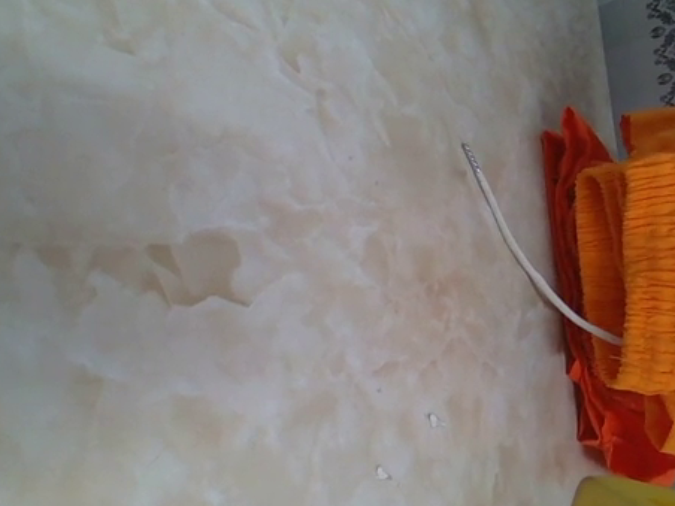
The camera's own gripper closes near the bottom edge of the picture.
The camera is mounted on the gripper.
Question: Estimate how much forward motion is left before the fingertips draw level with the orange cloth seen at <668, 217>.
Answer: Roughly 29.1 centimetres

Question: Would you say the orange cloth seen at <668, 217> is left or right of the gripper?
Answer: Right

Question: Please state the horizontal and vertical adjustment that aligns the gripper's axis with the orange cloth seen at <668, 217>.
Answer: Right 25.3 centimetres / down 5.2 centimetres

